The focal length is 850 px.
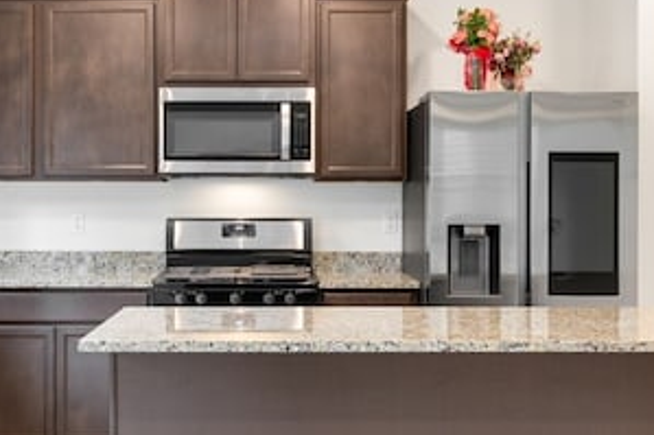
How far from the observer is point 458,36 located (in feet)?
13.1

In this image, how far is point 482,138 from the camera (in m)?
3.77

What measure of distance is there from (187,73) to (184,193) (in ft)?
2.38

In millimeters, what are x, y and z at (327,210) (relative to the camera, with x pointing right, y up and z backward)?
(-3, 37, -4535)

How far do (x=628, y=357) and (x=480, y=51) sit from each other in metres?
1.95

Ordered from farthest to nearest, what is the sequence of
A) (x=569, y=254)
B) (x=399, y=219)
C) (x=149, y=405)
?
(x=399, y=219) → (x=569, y=254) → (x=149, y=405)

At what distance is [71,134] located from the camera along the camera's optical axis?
4154 millimetres

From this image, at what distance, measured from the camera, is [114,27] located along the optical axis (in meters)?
4.14

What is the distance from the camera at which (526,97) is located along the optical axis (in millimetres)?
3778

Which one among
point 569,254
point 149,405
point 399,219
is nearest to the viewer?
point 149,405

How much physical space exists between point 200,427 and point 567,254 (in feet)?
6.89

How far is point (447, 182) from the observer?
149 inches

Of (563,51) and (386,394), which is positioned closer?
(386,394)

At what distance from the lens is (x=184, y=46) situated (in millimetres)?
4040

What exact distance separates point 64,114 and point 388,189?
170cm

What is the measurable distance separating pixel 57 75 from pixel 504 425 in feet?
9.30

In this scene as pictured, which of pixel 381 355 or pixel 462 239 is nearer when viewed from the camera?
pixel 381 355

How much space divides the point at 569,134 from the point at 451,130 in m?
0.52

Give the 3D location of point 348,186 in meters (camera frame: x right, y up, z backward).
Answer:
(0.11, 0.16, -4.52)

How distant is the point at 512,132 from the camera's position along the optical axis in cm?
377

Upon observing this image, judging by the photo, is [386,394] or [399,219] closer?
[386,394]

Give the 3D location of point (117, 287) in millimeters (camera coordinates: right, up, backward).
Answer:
(-984, -326, -3951)

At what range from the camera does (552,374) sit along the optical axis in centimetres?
237
